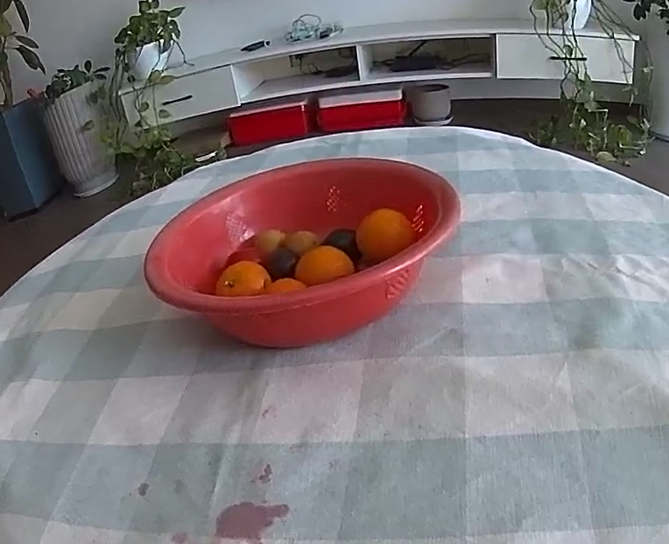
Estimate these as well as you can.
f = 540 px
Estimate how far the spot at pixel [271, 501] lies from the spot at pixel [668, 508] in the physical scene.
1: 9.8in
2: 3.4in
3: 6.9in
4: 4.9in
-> 3
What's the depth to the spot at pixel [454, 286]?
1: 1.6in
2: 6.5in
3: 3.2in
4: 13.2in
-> 4
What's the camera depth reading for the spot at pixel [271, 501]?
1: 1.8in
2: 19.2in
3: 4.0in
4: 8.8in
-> 4
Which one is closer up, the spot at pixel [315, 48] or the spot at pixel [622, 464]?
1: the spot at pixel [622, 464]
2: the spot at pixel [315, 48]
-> 1
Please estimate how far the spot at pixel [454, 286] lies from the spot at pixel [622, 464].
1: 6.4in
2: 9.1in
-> 1
